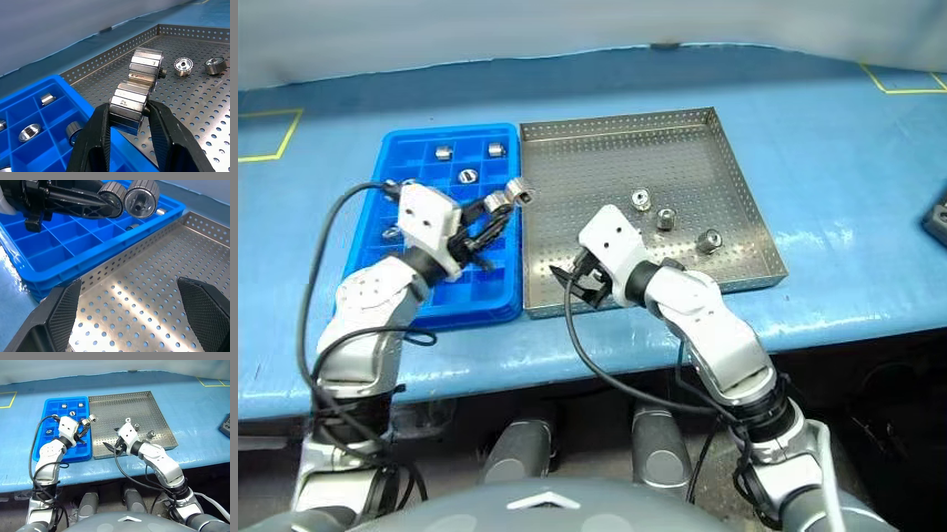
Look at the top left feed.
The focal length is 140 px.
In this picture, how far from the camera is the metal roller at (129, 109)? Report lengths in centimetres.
9.1 centimetres
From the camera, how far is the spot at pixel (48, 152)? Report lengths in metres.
0.222 metres
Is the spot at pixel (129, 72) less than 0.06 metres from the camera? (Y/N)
N
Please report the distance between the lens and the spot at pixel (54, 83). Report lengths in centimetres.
29.1 centimetres
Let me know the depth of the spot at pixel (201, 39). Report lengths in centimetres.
44.0 centimetres
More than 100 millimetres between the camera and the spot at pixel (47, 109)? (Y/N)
Y
